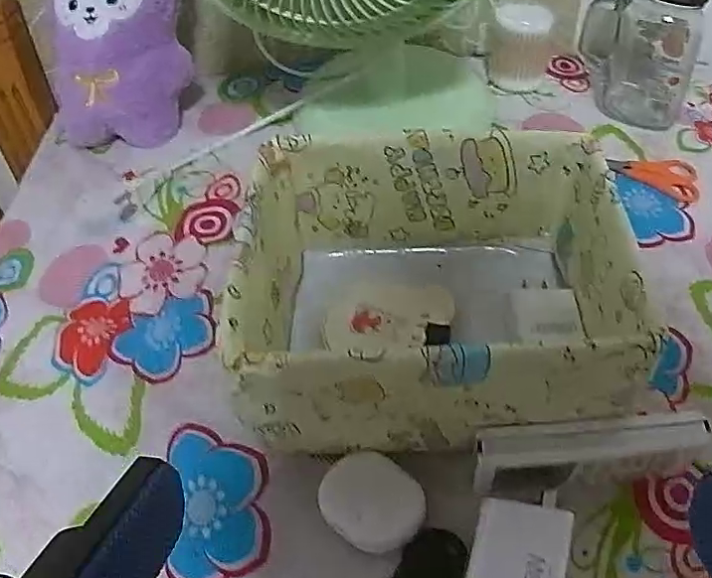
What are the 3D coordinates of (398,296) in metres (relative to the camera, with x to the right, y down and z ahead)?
(0.025, 0.005, 0.367)

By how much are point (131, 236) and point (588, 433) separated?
0.347 m

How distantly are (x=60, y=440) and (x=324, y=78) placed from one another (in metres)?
0.366

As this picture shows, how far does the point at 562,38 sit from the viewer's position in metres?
0.567

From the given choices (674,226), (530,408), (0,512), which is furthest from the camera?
(674,226)

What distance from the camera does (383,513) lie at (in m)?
0.284

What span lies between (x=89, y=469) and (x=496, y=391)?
0.777 ft

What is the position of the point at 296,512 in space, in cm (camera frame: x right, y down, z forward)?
(-3.3, 11.6, 30.3)

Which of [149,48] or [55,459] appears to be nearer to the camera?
[55,459]

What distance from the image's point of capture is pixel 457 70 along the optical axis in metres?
0.524

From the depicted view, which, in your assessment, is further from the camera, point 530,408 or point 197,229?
point 197,229

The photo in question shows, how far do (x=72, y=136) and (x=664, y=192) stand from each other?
0.519 metres

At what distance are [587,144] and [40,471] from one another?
1.247 ft

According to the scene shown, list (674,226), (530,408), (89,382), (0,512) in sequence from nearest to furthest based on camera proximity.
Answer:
(530,408) → (0,512) → (89,382) → (674,226)

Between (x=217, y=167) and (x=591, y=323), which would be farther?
(x=217, y=167)

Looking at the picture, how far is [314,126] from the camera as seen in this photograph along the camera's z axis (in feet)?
1.619

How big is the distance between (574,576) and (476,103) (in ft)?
1.256

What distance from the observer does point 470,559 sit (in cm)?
27.7

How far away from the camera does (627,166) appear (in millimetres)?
456

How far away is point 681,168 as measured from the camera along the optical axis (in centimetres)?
45.1

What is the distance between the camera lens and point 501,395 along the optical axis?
0.260 meters

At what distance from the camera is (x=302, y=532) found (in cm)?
29.6

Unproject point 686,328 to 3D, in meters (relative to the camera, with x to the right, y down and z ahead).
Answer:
(0.211, 0.026, 0.351)
